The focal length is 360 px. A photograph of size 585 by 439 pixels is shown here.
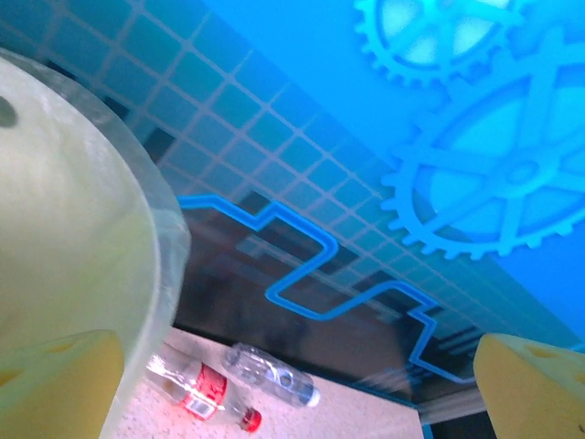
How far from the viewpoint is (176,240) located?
0.247m

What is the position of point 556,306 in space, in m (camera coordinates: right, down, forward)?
(0.429, 0.143, 0.572)

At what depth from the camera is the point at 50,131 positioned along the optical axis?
0.241 m

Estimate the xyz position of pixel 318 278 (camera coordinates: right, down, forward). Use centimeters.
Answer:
(3.5, 8.0, 48.1)

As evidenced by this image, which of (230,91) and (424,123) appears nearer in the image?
(230,91)

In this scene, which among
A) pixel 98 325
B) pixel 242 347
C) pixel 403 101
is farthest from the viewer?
pixel 242 347

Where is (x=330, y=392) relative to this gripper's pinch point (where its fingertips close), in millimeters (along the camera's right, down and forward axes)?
(74, 311, 610)

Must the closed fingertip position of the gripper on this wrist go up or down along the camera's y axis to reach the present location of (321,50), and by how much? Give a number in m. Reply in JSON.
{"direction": "up", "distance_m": 0.160}

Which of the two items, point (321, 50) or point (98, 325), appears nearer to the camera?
point (98, 325)

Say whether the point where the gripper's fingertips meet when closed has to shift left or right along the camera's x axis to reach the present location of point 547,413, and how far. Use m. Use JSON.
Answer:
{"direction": "right", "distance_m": 0.048}

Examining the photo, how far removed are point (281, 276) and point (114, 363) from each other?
386 mm

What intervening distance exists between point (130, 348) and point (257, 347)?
1.495 feet

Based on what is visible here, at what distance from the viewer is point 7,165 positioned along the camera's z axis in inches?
10.29

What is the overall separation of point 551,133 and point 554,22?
0.356 ft

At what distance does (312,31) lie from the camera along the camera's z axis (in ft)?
0.840

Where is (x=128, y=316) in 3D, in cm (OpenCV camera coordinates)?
(-10.1, 6.0, 21.7)

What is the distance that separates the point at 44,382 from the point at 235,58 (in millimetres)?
251

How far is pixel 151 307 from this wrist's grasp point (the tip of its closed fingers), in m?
0.143

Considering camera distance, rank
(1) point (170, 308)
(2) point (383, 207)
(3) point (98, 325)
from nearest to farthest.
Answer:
(1) point (170, 308) → (3) point (98, 325) → (2) point (383, 207)

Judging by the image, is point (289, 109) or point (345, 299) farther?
point (345, 299)

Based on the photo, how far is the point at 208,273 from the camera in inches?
18.03

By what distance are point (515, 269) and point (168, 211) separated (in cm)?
47.1

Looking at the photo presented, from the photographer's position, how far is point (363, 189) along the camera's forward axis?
1.213 ft

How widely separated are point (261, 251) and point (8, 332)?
25.9 cm

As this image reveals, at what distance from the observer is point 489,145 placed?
338 mm

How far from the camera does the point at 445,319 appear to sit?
584 millimetres

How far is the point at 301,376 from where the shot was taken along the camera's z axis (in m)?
0.606
